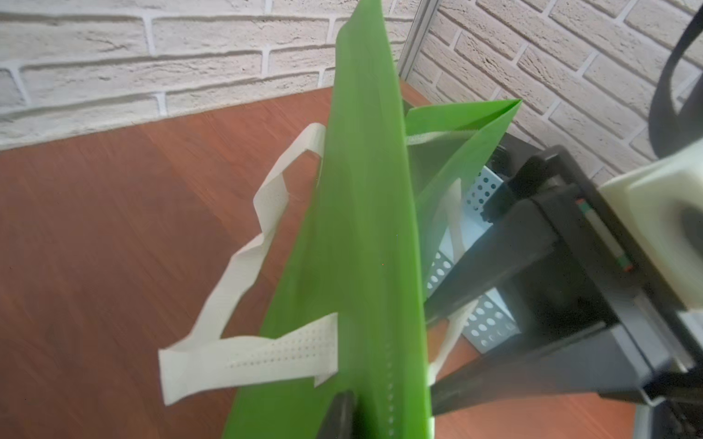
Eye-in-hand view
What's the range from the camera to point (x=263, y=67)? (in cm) Around 56.3 cm.
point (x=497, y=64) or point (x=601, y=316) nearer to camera Point (x=601, y=316).
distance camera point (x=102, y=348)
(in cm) Around 27.2 cm.
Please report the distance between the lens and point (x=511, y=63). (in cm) Around 67.6 cm.
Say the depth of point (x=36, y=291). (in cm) Around 28.7 cm.
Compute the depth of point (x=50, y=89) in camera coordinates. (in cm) Around 39.0 cm.
